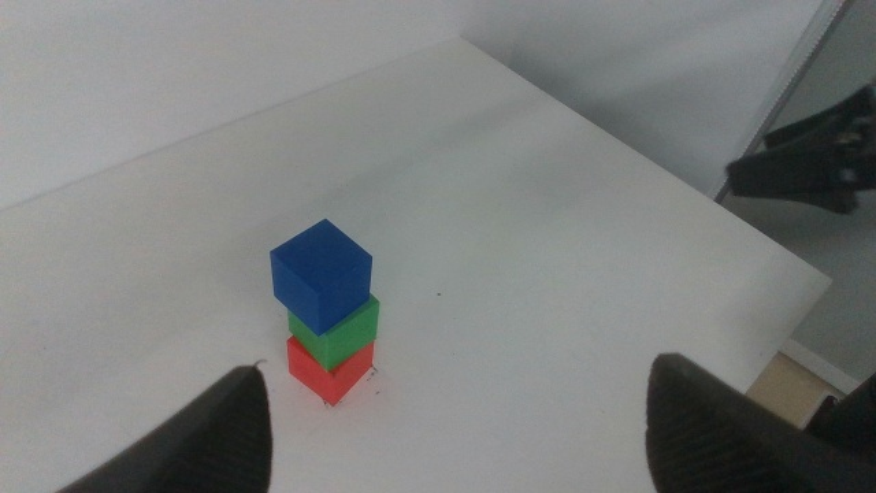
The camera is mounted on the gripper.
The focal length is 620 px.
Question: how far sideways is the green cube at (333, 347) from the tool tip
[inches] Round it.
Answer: Left: 3 in

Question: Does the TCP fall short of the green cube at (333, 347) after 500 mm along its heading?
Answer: No

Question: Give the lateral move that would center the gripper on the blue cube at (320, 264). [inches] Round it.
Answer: Left: 3 in

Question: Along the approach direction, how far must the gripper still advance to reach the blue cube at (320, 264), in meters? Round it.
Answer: 0.28 m

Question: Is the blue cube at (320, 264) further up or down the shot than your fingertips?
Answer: Up

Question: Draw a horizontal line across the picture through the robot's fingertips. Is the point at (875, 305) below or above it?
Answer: Above

